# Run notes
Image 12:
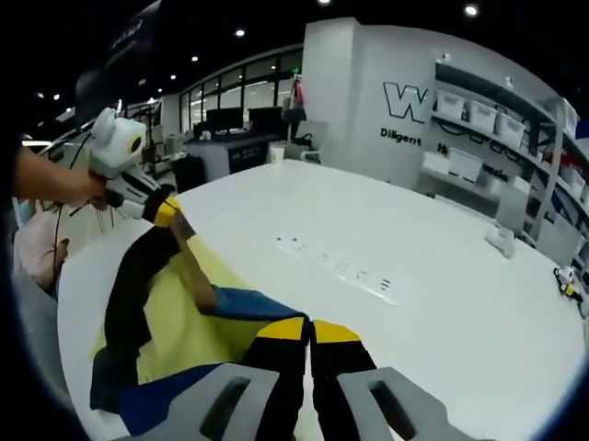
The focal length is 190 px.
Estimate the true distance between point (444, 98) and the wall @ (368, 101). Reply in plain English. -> The distance is about 41.8 in.
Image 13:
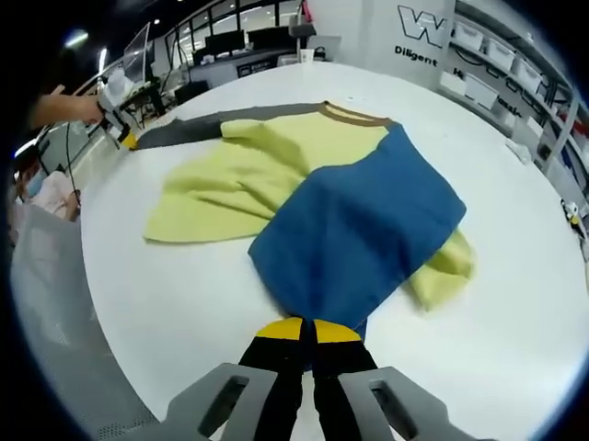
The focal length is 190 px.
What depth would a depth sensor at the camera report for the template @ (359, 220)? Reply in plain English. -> It's roughly 5.7 in from the lens.
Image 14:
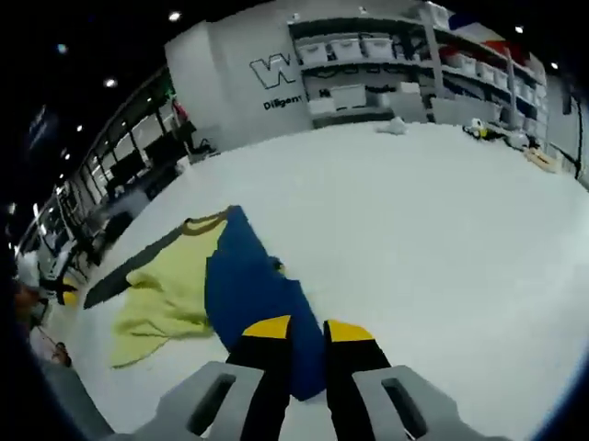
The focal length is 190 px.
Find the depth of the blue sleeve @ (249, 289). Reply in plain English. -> 7.9 in.
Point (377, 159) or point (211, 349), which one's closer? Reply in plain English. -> Going with point (211, 349).
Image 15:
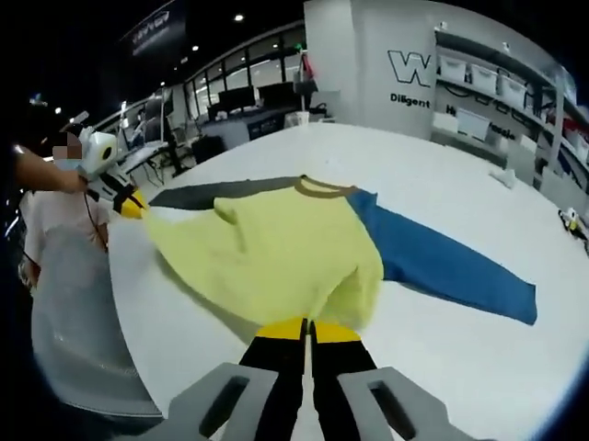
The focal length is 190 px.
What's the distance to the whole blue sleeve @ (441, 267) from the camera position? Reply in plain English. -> I'd estimate 8.8 in.
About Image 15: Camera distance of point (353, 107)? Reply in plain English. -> Somewhere near 80.7 in.
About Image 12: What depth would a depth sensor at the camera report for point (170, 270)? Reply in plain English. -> Approximately 9.4 in.
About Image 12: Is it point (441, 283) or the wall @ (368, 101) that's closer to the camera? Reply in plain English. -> Point (441, 283), I think.
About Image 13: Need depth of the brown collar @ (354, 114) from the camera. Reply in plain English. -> Roughly 11.9 in from the viewpoint.
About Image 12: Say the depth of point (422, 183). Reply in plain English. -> Roughly 76.2 in.
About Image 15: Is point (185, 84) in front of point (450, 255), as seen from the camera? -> No
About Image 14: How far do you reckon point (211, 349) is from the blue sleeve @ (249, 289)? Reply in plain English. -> Roughly 3.4 in.
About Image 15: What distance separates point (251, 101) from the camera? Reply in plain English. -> Around 97.3 in.
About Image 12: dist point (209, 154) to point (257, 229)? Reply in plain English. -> Close to 82.9 in.
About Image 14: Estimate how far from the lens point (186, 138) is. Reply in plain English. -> I'd estimate 78.8 in.
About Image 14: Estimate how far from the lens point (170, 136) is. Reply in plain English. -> Maybe 92.1 in.
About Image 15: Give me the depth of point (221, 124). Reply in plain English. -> About 81.8 in from the camera.
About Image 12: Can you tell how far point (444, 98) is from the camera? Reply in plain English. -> Point (444, 98) sits about 42.9 in away.
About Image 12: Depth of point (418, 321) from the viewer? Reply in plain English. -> Around 9.5 in.
